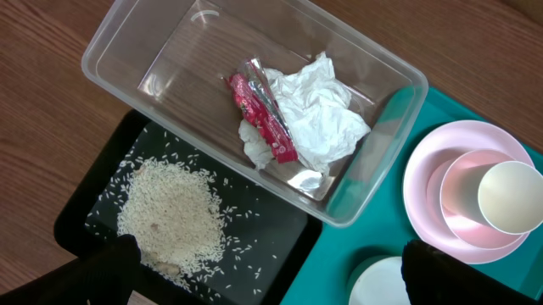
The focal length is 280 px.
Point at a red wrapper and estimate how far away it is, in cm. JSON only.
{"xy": [264, 119], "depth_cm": 32.2}
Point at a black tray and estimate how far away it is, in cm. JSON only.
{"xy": [271, 229], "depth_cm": 36.3}
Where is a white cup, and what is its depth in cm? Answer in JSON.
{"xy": [509, 196], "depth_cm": 28.5}
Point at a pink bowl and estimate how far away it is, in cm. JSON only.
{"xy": [453, 191], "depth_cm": 32.1}
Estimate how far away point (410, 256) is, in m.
0.091
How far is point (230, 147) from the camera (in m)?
0.368
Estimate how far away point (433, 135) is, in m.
0.368
